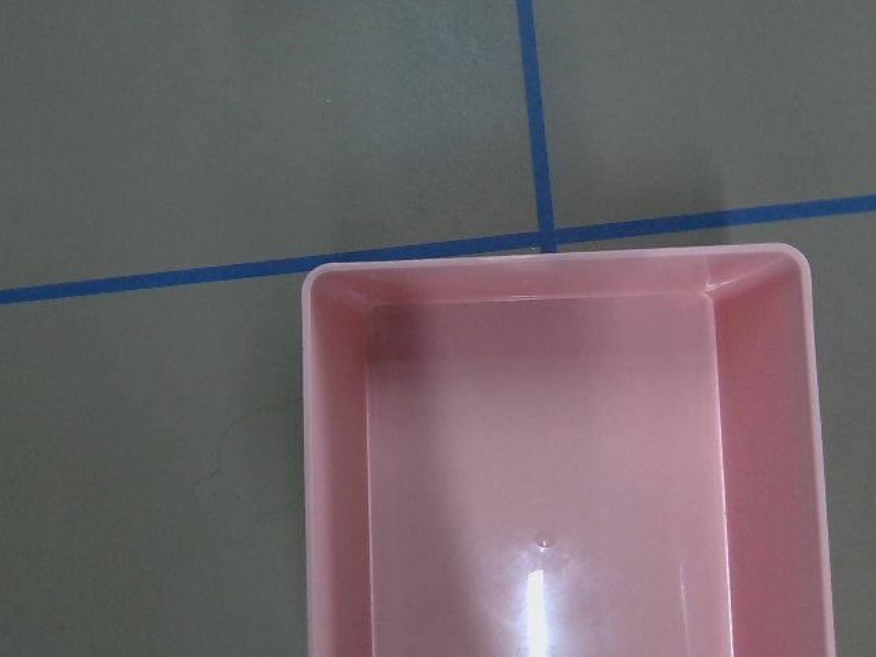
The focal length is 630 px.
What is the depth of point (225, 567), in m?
0.420
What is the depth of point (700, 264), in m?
0.326
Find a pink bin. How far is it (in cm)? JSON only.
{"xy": [548, 452], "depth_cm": 40.2}
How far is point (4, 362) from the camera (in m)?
0.443
